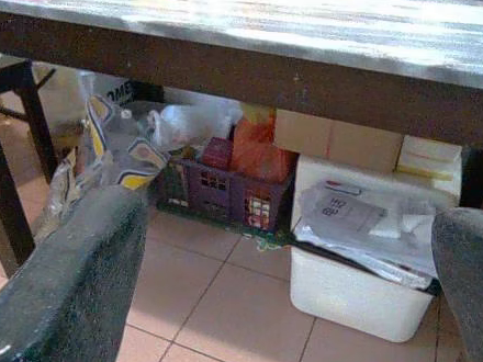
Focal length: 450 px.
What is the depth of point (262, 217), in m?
1.256
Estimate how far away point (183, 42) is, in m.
0.552
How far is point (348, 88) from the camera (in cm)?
51.5
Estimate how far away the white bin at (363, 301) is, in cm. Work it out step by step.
Actual size ≈ 28.8 cm
Endpoints: (290, 276), (420, 321)
Apparent size = √((420 - 290)² + (321 - 276)²) = 138 px
Distance from the camera = focal length × actual size / apparent size = 450 × 28.8 / 138 = 93.9 cm
